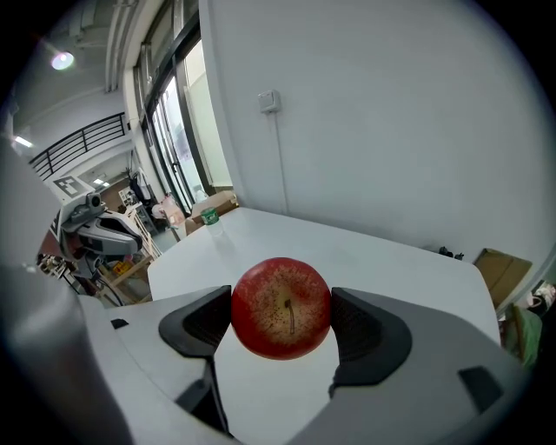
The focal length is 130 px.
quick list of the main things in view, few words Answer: Apple, gripper, white table, wall, windows, railing
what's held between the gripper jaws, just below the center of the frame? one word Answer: Apple
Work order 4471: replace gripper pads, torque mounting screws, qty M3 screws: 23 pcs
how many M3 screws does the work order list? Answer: 23 pcs
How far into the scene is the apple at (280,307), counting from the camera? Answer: Roughly 7.0 cm
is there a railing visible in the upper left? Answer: Yes, a dark one
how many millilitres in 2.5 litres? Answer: 2500 mL
